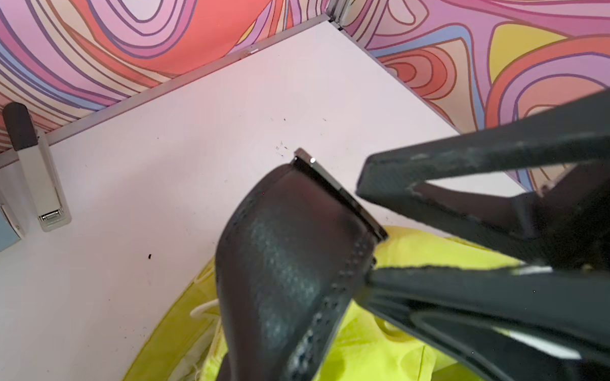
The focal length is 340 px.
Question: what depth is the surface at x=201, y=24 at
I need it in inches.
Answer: Its depth is about 21.0 inches.

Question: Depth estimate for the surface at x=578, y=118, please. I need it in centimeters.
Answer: 9.3 centimeters.

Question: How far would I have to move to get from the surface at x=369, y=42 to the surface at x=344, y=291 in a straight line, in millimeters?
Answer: Around 793 millimeters.

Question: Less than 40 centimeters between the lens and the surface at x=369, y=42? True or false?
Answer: False.

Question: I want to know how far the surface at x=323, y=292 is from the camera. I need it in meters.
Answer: It's about 0.079 meters away.

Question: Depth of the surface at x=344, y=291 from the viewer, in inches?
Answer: Its depth is about 3.2 inches.

